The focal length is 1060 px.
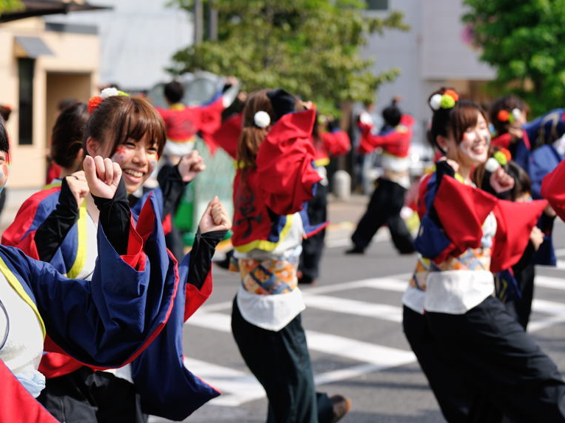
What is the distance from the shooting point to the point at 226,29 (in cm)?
1891

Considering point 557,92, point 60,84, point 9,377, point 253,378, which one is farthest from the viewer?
point 60,84

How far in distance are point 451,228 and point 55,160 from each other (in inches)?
68.5

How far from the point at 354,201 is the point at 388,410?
49.7 feet

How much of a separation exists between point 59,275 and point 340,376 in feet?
14.7

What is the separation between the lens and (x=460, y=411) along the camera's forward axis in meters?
5.10

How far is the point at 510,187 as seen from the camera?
5.13m

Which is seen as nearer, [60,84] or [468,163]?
[468,163]

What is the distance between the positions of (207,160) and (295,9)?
537cm

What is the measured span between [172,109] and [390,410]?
18.5 feet

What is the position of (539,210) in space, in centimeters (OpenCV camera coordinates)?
(119, 0, 495)

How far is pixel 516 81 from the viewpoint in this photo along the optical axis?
21330 millimetres

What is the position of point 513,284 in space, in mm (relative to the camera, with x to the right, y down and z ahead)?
(1240, 392, 5739)

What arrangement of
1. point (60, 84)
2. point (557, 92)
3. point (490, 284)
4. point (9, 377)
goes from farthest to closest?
1. point (60, 84)
2. point (557, 92)
3. point (490, 284)
4. point (9, 377)

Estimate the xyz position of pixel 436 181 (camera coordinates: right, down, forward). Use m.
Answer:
(0.70, -0.14, 4.86)

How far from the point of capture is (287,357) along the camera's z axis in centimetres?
484

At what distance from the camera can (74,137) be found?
4202 mm

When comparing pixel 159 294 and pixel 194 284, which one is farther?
pixel 194 284

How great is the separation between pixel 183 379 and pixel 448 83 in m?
26.9

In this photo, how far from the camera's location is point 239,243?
16.8ft

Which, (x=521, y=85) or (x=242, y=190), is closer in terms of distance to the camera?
(x=242, y=190)

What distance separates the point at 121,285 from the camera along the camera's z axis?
2764 mm

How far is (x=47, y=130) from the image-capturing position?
24.4m
